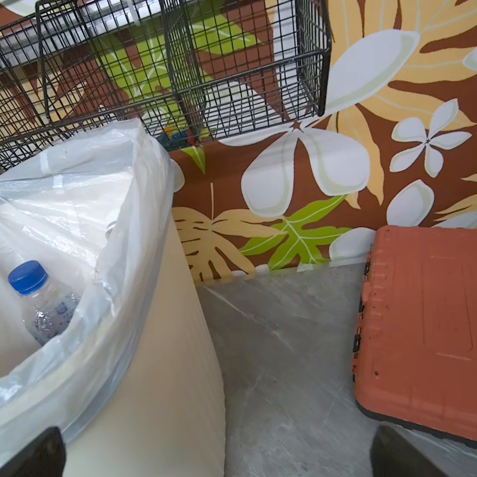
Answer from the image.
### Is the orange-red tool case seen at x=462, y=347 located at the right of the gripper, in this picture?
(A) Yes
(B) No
A

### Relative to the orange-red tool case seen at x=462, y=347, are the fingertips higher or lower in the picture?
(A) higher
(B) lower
B

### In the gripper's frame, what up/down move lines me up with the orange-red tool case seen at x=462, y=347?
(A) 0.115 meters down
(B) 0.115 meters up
A

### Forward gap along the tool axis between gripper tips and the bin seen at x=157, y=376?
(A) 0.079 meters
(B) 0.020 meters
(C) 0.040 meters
A

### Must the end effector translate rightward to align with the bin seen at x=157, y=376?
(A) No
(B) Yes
A

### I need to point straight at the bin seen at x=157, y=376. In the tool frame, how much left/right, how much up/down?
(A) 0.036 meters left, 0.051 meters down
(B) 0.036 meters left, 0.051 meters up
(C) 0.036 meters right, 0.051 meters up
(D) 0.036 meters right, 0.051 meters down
A

